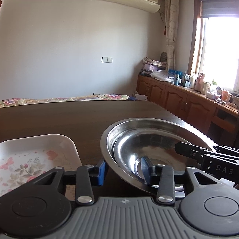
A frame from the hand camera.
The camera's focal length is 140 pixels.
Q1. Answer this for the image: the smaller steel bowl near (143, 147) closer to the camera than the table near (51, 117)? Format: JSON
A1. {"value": true}

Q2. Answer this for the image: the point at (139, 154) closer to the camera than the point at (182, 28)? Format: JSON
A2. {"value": true}

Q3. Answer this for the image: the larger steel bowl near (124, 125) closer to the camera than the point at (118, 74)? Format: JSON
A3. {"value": true}

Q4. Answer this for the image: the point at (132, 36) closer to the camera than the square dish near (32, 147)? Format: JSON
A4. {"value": false}

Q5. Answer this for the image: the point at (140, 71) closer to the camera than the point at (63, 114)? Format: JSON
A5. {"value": false}

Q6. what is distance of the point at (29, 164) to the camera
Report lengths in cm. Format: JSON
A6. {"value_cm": 16.0}

